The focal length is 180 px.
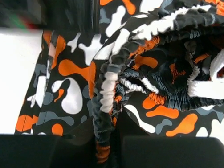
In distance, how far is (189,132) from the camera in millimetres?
227

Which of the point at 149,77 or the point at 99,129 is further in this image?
the point at 149,77

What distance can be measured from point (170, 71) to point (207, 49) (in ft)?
0.112

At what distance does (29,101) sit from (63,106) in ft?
0.158

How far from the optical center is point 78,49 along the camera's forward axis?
0.823 feet

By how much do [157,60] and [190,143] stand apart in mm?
116

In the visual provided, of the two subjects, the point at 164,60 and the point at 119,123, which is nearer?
the point at 119,123

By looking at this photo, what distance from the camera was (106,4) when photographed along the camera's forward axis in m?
0.243

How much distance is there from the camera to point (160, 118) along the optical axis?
0.743ft

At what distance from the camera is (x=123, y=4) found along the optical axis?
241 mm

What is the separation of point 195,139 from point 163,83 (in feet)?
0.364

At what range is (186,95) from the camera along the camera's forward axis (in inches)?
5.34

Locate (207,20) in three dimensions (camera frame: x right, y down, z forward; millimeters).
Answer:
(47, -31, 83)

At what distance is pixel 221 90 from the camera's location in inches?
4.31

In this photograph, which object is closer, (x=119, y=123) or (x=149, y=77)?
(x=119, y=123)

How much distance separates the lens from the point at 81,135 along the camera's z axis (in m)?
0.078

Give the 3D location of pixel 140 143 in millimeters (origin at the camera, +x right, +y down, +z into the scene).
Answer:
(6, 13, 36)

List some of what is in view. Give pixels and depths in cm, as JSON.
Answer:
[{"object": "elastic waistband", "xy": [106, 87], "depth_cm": 8.4}]
